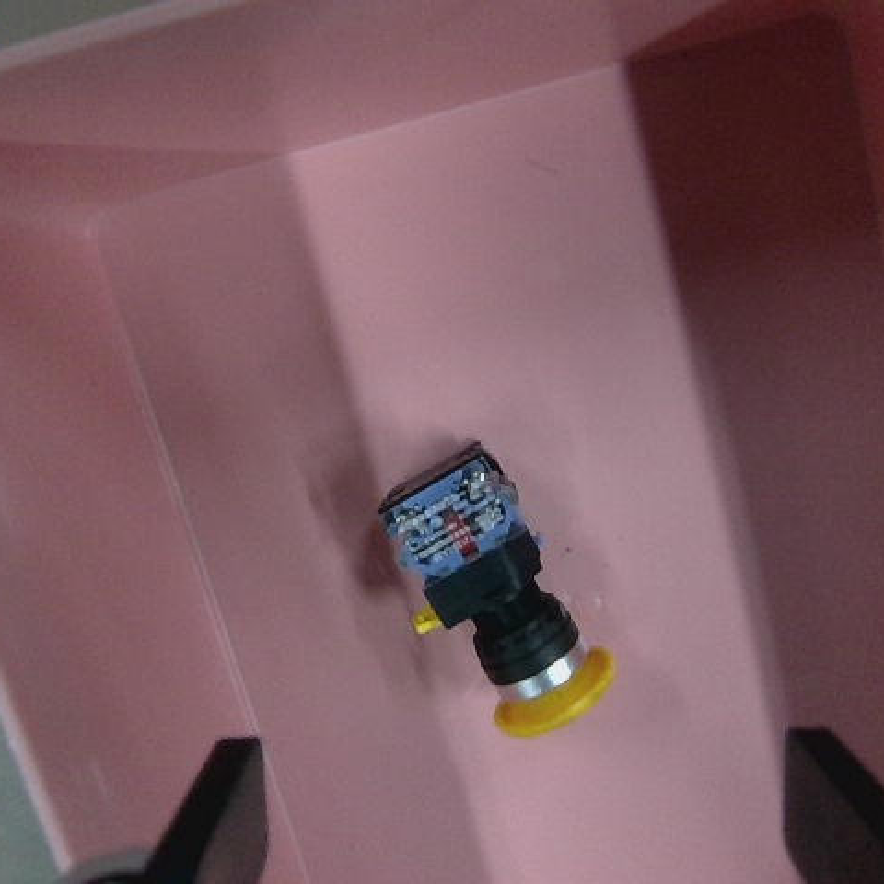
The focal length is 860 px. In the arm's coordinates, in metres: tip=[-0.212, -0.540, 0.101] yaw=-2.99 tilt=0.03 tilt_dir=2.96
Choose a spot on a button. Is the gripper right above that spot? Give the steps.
Button: pixel (490, 588)
Spot straight below the gripper: (493, 626)
Offset right in the image ≈ -0.001 m
Offset up in the image ≈ 0.011 m
Image right, in the arm's axes = (cos(yaw), sin(yaw)) = (cos(-2.99), sin(-2.99)) = (-0.989, -0.151)
Image up, in the arm's axes = (-sin(yaw), cos(yaw)) = (0.151, -0.989)
Move = offset right · image right + offset up · image up = -0.001 · (-0.989, -0.151) + 0.011 · (0.151, -0.989) = (0.003, -0.011) m
New position = tip + move = (-0.212, -0.540) + (0.003, -0.011) = (-0.209, -0.551) m
Length of the move = √(0.003² + (-0.011)²) = 0.011 m
Lined up (within 0.02 m)? 0.011 < 0.02, so yes
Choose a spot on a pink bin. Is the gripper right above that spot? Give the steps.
Pink bin: pixel (137, 463)
Spot straight below the gripper: (493, 626)
Offset right in the image ≈ -0.098 m
Offset up in the image ≈ 0.046 m
Image right, in the arm's axes = (cos(yaw), sin(yaw)) = (cos(-2.99), sin(-2.99)) = (-0.989, -0.151)
Image up, in the arm's axes = (-sin(yaw), cos(yaw)) = (0.151, -0.989)
Move = offset right · image right + offset up · image up = -0.098 · (-0.989, -0.151) + 0.046 · (0.151, -0.989) = (0.104, -0.031) m
New position = tip + move = (-0.212, -0.540) + (0.104, -0.031) = (-0.108, -0.571) m
Length of the move = √(0.104² + (-0.031)²) = 0.109 m
Lined up (within 0.02 m)? 0.109 ≥ 0.02, so no
